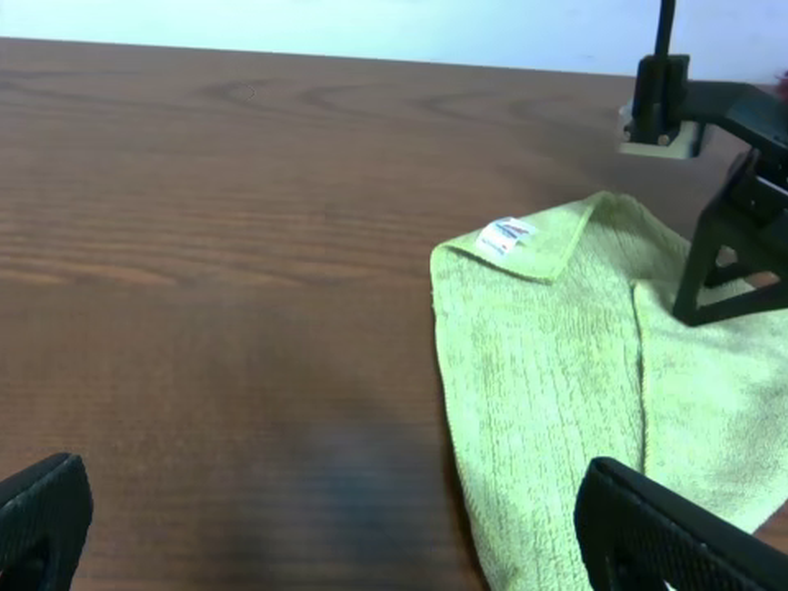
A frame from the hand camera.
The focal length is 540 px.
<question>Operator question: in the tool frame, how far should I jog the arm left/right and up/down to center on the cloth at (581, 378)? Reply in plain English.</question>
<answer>Go 6 inches to the right and 4 inches down.</answer>
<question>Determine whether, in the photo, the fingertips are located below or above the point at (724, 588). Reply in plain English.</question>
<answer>The fingertips appear above the point at (724, 588) in the photo.</answer>
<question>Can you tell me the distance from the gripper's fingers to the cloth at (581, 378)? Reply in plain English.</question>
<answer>Approximately 10 inches.</answer>
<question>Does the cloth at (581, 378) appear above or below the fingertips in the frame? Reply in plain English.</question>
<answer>In the frame, the cloth at (581, 378) is above the fingertips.</answer>
